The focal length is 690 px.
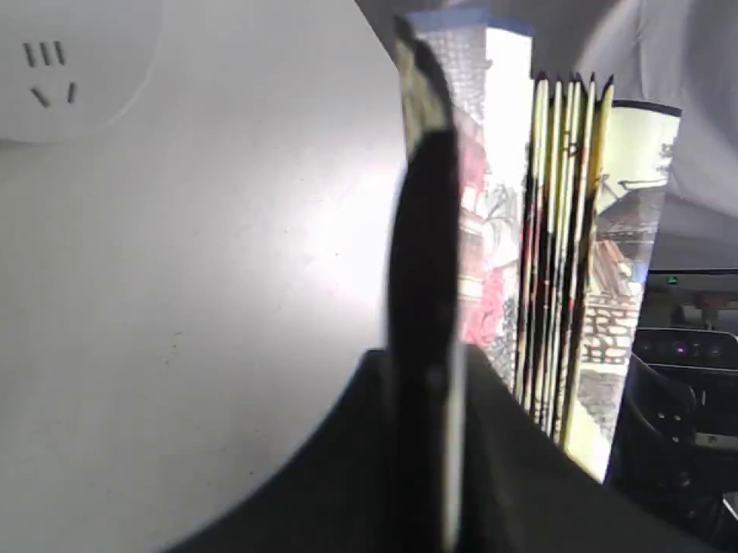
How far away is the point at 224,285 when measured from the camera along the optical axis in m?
0.389

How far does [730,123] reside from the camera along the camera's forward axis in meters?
1.837

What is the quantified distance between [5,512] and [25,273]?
0.295 ft

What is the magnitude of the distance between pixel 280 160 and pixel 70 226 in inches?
6.43

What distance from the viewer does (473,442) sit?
0.089 meters

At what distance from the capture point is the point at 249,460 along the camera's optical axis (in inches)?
16.33

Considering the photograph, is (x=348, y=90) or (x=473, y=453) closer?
(x=473, y=453)

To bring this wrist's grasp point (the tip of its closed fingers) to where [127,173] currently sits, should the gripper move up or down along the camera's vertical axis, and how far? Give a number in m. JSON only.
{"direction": "up", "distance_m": 0.070}

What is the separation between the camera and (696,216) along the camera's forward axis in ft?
7.750

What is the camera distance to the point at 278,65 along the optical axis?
1.426ft

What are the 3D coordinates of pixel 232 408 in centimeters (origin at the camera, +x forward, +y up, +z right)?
(39.9, -7.3, -7.6)

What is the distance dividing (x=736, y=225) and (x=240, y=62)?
2411 mm

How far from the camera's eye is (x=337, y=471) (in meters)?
0.081

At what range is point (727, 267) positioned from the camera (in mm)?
2773

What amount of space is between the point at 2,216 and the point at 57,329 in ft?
0.167

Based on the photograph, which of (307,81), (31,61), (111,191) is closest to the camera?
(31,61)

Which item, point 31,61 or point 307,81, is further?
point 307,81

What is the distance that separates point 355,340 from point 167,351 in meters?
0.206

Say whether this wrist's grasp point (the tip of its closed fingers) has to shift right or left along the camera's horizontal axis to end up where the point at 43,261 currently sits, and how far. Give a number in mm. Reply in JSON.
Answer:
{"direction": "left", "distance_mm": 138}

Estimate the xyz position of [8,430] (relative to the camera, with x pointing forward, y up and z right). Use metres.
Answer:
(0.275, -0.058, -0.135)

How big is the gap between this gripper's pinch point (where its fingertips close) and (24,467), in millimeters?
219

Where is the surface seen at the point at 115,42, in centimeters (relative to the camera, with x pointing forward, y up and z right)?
(27.4, 9.2, -9.9)

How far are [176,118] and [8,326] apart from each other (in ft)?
0.435

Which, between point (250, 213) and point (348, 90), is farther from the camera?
point (348, 90)

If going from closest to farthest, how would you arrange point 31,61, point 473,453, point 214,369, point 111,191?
point 473,453 → point 31,61 → point 111,191 → point 214,369

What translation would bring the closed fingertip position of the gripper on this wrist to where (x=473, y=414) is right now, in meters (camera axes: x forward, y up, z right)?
(-0.029, 0.004, 0.006)

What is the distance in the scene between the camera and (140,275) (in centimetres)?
33.3
